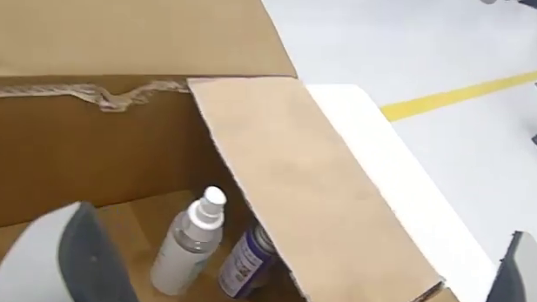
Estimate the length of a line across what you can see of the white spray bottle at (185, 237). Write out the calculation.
Physical size ≈ 3.8 cm
Edges: (170, 227), (212, 255)
Size in the image = √((212 − 170)² + (255 − 227)²) = 50 px
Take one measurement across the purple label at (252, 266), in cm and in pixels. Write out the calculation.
Physical size ≈ 3.8 cm
Edges: (230, 251), (266, 275)
Size in the image = √((266 − 230)² + (275 − 251)²) = 43 px
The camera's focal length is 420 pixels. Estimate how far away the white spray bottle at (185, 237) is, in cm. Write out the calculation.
Depth = focal length × physical size ÷ size in the image = 420 × 3.8 ÷ 50 = 31.9 cm
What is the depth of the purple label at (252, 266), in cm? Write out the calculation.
Depth = focal length × physical size ÷ size in the image = 420 × 3.8 ÷ 43 = 37.1 cm
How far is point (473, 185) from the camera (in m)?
2.04
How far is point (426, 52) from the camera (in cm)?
265.0
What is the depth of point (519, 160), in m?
2.44
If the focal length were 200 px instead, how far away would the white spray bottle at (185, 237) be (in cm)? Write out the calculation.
Depth = focal length × physical size ÷ size in the image = 200 × 3.8 ÷ 50 = 15.2 cm
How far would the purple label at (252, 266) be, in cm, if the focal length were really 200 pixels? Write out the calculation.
Depth = focal length × physical size ÷ size in the image = 200 × 3.8 ÷ 43 = 17.7 cm
